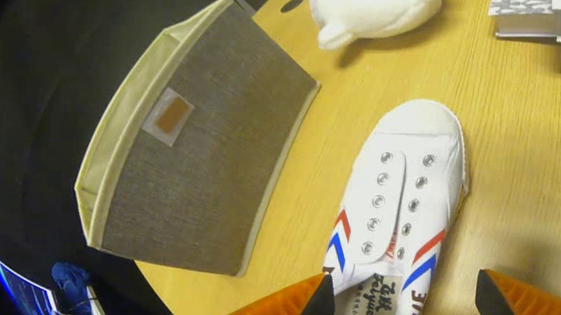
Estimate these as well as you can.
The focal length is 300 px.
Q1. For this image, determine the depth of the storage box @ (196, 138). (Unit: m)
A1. 0.250 m

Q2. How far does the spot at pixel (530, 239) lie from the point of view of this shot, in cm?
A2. 14.4 cm

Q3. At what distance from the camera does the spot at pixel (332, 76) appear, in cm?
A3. 35.7 cm

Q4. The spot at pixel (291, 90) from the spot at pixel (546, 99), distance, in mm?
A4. 260 mm

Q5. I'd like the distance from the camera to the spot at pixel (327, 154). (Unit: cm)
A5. 30.5 cm

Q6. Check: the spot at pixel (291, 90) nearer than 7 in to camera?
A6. No

